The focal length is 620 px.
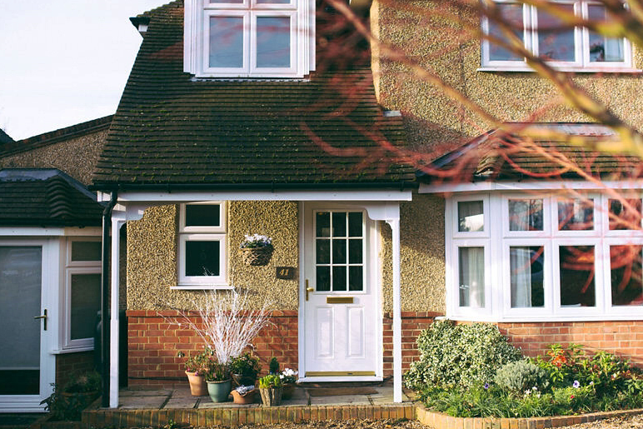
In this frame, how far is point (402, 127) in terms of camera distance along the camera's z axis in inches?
342

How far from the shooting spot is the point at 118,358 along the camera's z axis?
798cm

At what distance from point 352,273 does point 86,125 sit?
484cm

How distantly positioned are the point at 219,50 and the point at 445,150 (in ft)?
24.5

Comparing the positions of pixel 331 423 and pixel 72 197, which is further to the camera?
pixel 72 197

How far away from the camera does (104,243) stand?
25.4 feet

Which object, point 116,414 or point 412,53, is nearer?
point 116,414

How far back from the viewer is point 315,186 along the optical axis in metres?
7.68

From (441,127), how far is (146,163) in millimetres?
3965

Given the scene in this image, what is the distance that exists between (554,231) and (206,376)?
4.93 m

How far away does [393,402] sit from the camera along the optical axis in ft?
25.0

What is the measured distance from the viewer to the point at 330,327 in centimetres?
897

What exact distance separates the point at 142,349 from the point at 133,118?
10.6ft

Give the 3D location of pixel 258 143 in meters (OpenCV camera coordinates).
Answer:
(-0.84, -0.95, 8.29)

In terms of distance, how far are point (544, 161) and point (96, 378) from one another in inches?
257

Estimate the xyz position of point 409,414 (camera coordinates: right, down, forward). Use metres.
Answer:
(1.05, 2.38, 7.43)

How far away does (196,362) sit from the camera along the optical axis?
27.2ft

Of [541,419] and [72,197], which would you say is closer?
[541,419]

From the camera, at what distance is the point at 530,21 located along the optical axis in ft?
28.4

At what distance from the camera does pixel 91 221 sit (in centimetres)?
895

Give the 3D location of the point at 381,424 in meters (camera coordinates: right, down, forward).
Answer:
(0.70, 2.43, 7.22)
